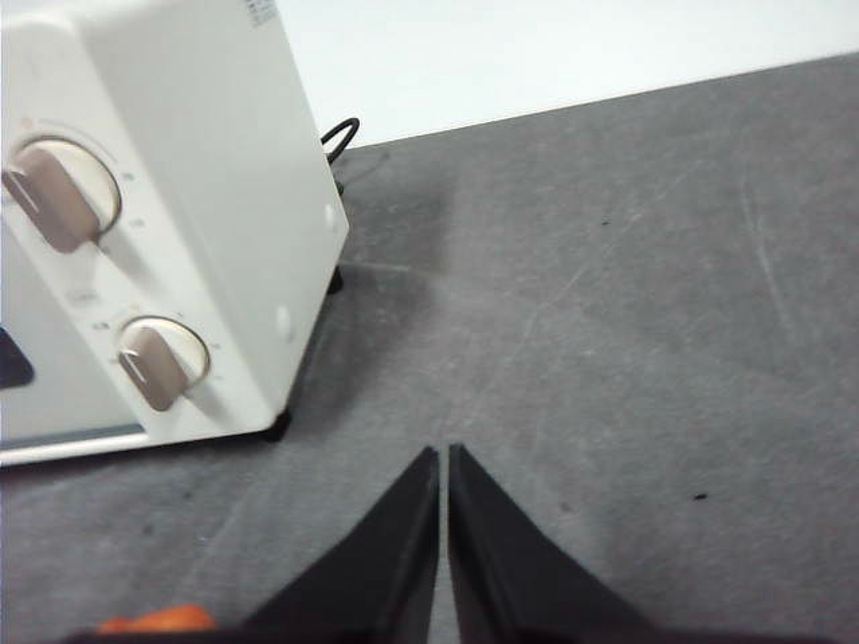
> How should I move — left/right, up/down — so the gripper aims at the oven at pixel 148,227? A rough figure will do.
107 millimeters left; 24 millimeters up
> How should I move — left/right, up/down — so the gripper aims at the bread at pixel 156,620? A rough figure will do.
110 millimeters left; 120 millimeters down
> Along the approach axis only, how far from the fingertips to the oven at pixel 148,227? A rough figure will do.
About 115 millimeters
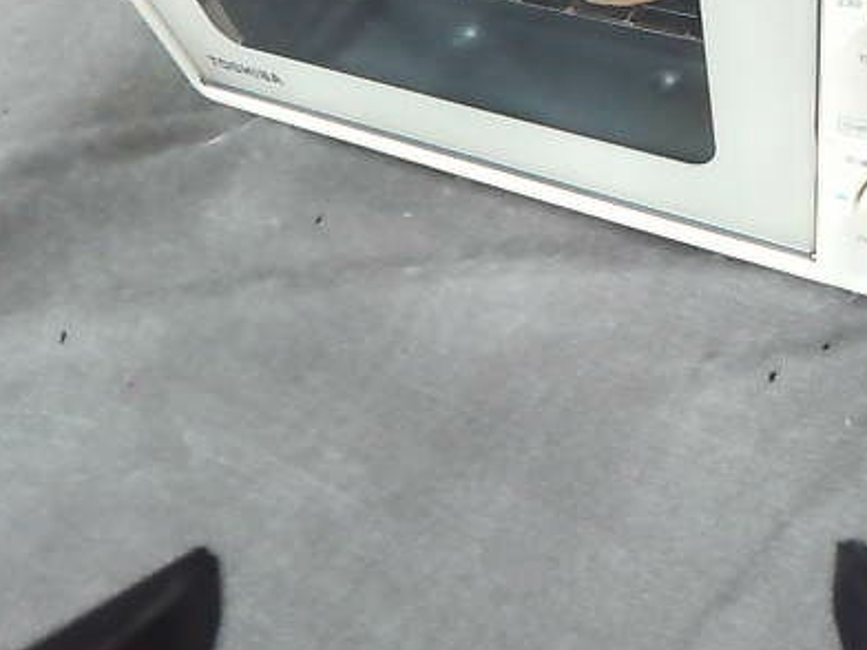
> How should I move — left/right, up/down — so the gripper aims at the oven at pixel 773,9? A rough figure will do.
64 millimeters right; 58 millimeters up
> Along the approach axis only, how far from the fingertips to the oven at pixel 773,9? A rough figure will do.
About 167 millimeters
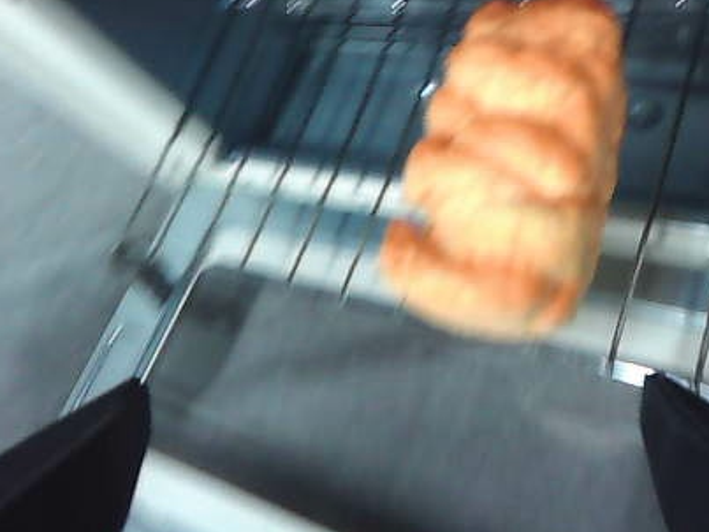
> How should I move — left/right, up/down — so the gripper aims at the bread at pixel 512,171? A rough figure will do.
30 millimeters right; 6 millimeters up
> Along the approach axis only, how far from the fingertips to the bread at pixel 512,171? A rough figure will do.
About 94 millimeters
